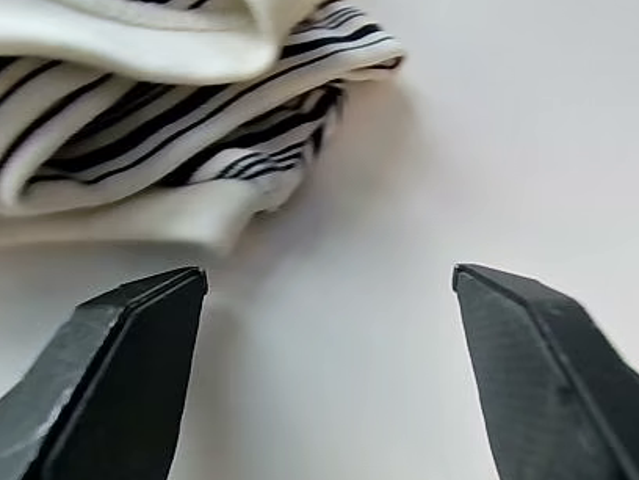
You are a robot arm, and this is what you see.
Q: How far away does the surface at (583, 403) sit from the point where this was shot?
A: Approx. 54 millimetres.
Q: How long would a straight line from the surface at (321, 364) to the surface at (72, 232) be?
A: Approx. 59 millimetres.
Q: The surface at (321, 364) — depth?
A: Approx. 109 millimetres.
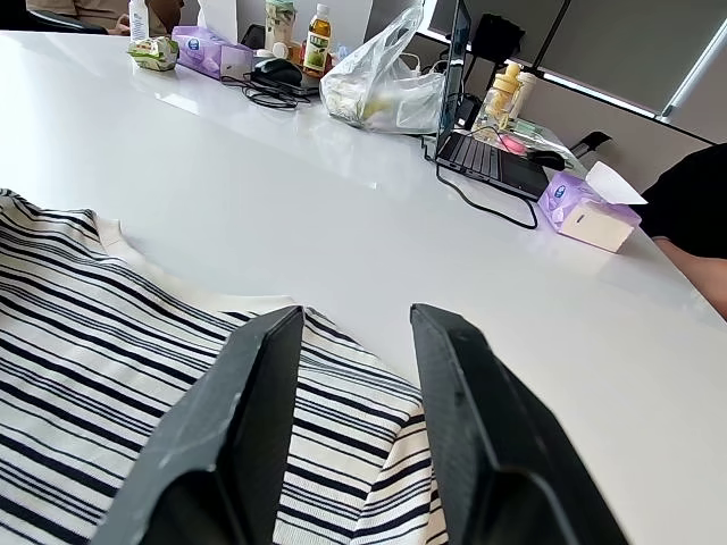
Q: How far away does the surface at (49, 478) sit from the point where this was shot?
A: Approx. 127 millimetres.
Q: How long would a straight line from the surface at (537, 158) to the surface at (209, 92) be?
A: Approx. 787 millimetres.
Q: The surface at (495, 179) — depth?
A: Approx. 628 millimetres.
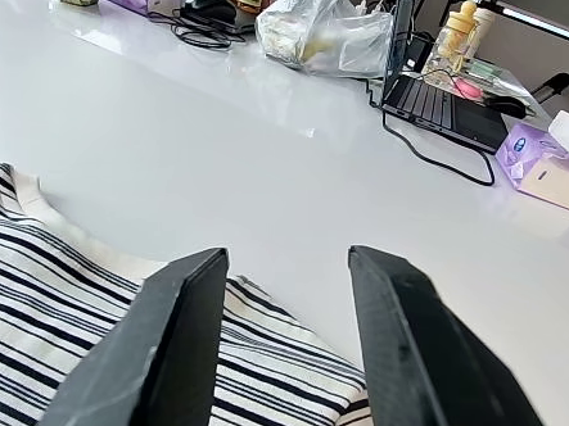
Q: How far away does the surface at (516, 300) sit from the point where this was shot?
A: Approx. 313 millimetres.
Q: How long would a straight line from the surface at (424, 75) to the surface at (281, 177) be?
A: Approx. 717 millimetres.
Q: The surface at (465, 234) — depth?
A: Approx. 382 millimetres.
